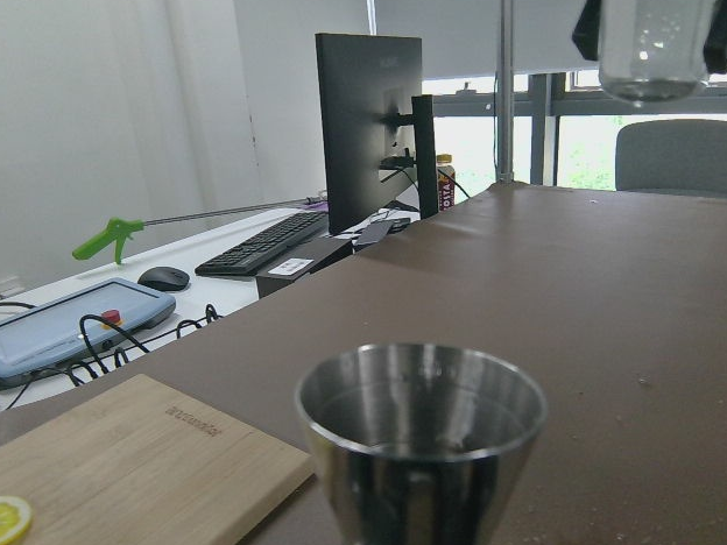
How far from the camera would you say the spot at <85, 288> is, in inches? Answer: Around 41.3 inches.
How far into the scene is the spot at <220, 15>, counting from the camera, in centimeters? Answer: Maybe 217.2 centimeters.
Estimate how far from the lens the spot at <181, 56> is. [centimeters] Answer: That's 236.5 centimeters.
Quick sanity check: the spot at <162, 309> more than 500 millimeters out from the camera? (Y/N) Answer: Y.
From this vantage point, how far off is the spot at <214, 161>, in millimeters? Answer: Maybe 2468 millimeters.
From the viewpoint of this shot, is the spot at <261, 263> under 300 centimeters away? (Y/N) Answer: Y.
